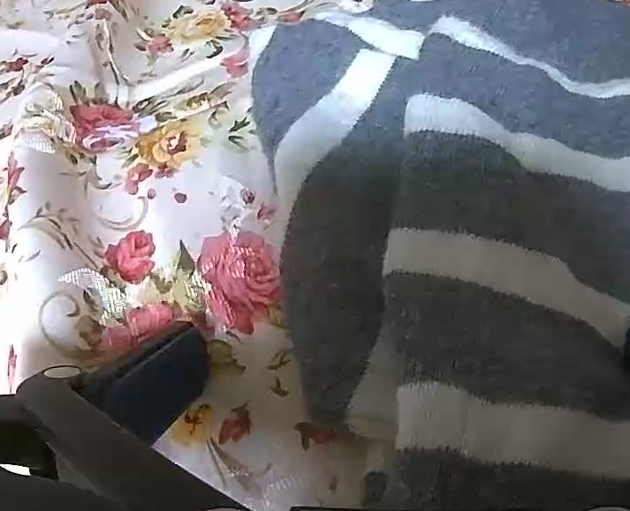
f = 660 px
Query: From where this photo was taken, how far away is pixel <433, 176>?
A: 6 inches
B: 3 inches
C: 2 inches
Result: A: 6 inches
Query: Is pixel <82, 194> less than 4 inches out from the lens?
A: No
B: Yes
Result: A: No
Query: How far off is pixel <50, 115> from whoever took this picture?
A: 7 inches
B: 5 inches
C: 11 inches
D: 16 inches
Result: A: 7 inches
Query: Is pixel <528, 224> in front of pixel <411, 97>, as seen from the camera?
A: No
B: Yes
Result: B: Yes
